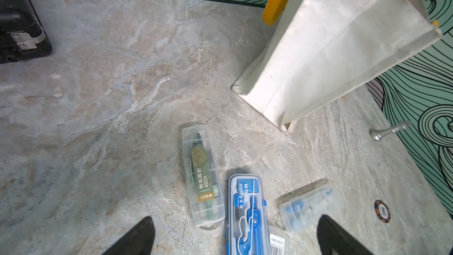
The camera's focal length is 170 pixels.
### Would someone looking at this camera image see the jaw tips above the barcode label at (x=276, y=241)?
Yes

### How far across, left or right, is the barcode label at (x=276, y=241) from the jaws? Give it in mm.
Right by 56 millimeters

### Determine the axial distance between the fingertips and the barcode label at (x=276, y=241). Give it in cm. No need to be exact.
8 centimeters

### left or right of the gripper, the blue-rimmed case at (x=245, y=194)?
Right

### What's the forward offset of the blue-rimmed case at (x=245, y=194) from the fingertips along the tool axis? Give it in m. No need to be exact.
0.11 meters

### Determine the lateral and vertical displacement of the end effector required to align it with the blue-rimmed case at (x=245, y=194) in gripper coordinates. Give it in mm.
Right by 13 millimeters, down by 102 millimeters

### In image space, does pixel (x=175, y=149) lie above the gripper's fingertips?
Yes

